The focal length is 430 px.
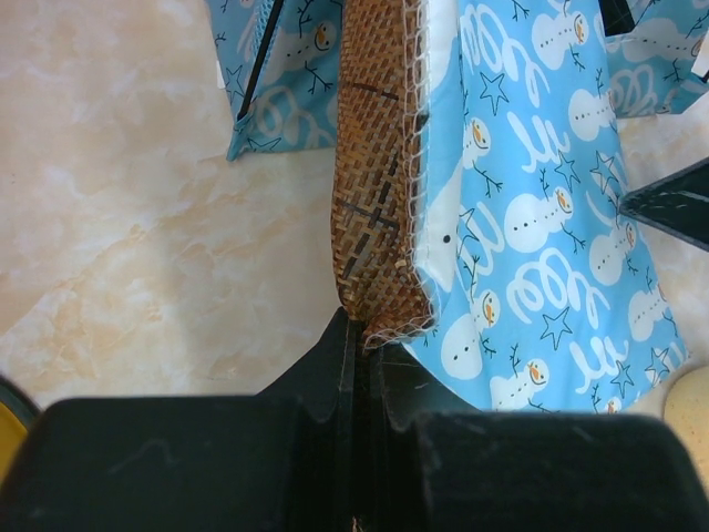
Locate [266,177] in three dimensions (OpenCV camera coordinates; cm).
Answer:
(-6.0, -5.7, 27.9)

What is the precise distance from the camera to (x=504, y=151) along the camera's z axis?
0.245m

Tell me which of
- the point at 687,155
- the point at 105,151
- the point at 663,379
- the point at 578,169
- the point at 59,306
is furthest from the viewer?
the point at 687,155

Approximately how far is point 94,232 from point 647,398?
0.387 meters

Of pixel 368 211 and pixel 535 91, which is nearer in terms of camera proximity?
pixel 368 211

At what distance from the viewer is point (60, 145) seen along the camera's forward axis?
25.3 cm

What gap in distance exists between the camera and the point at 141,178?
260mm

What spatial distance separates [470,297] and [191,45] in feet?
0.794

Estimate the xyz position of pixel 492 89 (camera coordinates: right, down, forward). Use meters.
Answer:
(0.075, -0.100, 0.243)

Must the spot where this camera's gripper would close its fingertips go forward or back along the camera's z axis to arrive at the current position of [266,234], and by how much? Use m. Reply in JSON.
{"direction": "forward", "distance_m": 0.122}

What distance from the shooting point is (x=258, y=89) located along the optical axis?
23.3 centimetres

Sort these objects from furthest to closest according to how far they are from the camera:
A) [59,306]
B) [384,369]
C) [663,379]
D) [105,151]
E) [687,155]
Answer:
[687,155] → [663,379] → [105,151] → [59,306] → [384,369]

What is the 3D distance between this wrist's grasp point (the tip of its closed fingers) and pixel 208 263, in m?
0.146

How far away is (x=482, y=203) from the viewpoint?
23.7 cm

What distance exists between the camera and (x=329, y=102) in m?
0.257

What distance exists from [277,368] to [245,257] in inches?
2.75

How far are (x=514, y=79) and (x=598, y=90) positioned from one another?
3.42 inches

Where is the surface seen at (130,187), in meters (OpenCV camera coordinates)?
(-0.138, -0.047, 0.258)

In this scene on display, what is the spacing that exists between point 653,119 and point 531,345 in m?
0.258

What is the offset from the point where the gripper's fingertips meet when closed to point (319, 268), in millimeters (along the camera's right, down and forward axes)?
(-27, -18, 126)

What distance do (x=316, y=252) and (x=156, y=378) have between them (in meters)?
0.118

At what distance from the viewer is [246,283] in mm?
263

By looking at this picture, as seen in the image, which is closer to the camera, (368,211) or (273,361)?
(368,211)

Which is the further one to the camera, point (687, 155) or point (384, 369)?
point (687, 155)

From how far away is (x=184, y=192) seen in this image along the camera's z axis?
0.869 feet

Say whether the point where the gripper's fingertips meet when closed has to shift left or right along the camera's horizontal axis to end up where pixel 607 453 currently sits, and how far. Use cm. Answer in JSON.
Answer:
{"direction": "right", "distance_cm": 1.7}

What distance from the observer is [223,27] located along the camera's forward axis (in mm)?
279
